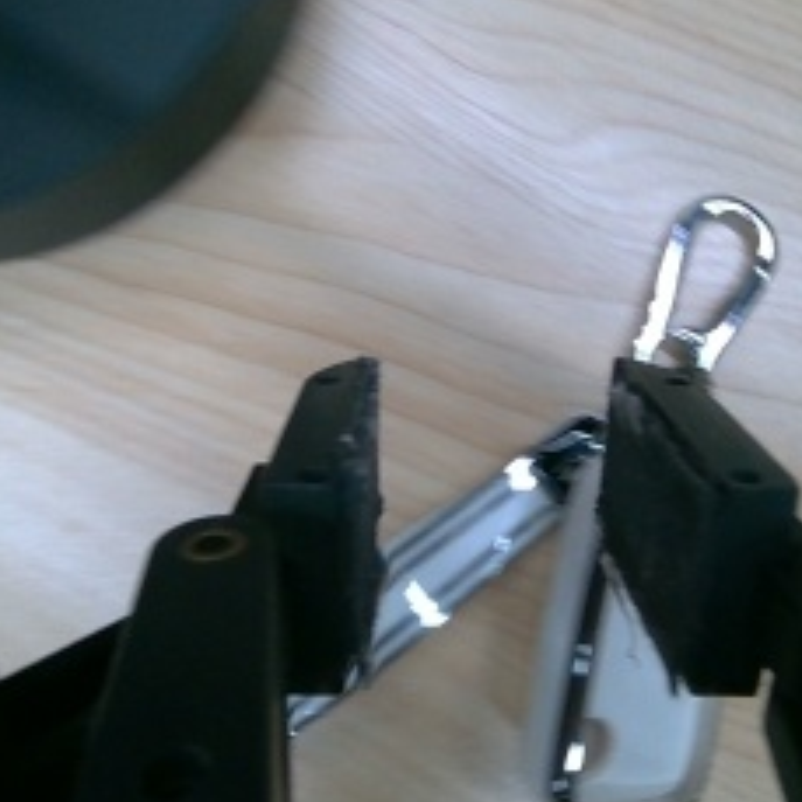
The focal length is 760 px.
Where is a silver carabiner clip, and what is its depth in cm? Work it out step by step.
Pixel: (691, 344)
Edge pixels: (660, 270), (754, 300)
Apparent span = √((754 - 660)² + (300 - 270)²) = 99 px
Physical span ≈ 2.1 cm
Distance from the camera = focal length × physical span / apparent span = 760 × 2.1 / 99 = 16.1 cm
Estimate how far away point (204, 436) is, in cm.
15.9
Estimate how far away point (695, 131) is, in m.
0.163
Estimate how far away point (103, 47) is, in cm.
15.9
